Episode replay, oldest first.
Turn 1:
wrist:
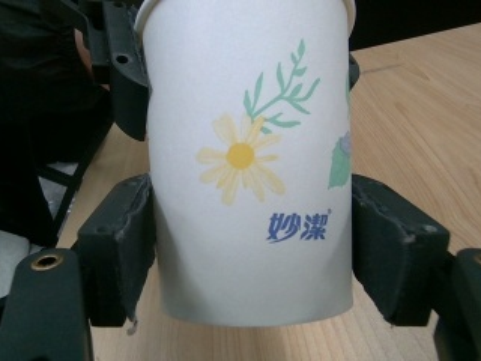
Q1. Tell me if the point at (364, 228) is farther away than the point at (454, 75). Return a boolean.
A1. false

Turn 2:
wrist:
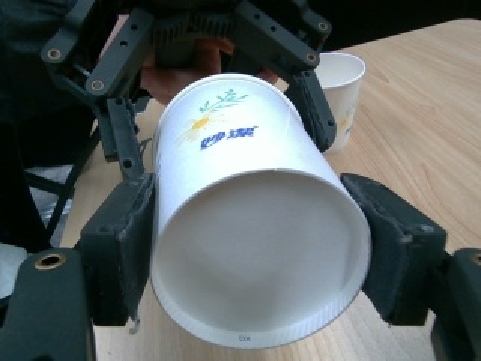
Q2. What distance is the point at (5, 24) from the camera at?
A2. approximately 23.8 cm

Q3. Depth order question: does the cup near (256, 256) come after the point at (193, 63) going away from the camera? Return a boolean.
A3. false

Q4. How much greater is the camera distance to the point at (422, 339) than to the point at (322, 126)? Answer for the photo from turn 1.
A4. approximately 10.1 cm

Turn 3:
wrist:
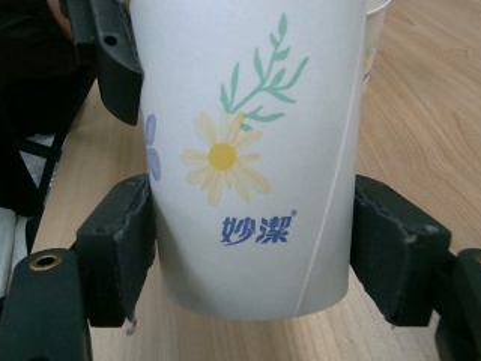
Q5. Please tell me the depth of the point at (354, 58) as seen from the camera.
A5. approximately 6.9 cm

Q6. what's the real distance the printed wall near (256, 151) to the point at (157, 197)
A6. approximately 3.0 cm

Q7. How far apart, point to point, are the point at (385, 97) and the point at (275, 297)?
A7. approximately 27.3 cm

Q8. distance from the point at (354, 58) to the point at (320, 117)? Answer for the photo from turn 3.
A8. approximately 1.5 cm

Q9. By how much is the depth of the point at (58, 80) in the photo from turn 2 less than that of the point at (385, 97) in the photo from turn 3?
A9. 15.8 cm

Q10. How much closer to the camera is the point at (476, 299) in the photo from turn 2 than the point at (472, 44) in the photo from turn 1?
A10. 37.5 cm

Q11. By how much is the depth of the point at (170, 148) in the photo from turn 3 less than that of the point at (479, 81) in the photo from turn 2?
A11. 32.0 cm

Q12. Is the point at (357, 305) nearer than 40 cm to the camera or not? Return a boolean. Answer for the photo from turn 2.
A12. true

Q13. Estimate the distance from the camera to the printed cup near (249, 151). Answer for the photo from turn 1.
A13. approximately 7.6 cm

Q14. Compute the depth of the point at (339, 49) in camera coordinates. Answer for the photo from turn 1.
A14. approximately 8.3 cm

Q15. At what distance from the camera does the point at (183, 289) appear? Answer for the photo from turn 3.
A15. approximately 8.1 cm

